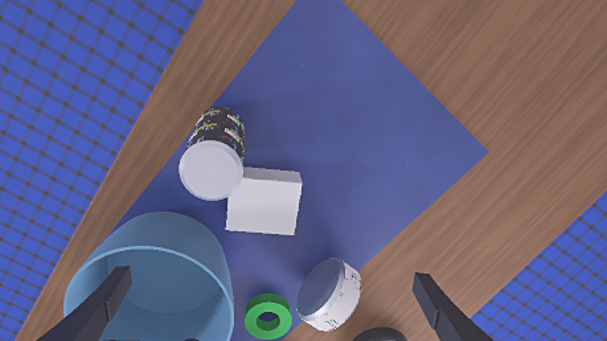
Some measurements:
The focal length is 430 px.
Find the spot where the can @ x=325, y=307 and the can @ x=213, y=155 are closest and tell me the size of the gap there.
0.176 m
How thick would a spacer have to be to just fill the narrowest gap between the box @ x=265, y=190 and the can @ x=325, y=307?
0.064 m
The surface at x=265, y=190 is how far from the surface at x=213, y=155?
0.131 m
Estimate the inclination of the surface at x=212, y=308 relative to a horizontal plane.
79°
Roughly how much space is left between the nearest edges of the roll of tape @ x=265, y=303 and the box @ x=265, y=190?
0.109 m
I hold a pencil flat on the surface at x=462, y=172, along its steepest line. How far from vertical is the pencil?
85°
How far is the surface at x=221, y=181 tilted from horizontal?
0°
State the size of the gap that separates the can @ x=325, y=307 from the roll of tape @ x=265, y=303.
0.023 m
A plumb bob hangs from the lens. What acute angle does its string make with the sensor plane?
68°
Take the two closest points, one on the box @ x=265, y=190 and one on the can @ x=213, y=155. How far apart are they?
0.016 m
